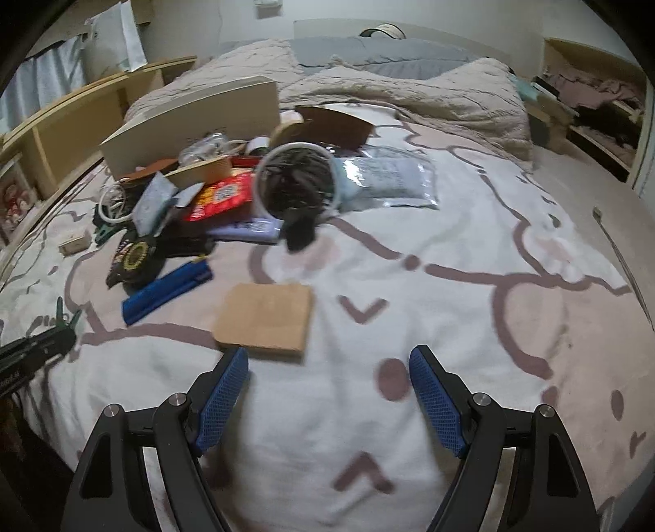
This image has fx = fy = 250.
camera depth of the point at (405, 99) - 42 centimetres
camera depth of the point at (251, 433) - 10 centimetres
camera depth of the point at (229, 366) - 10 centimetres
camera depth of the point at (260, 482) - 8 centimetres
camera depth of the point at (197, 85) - 53 centimetres
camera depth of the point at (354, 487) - 8 centimetres
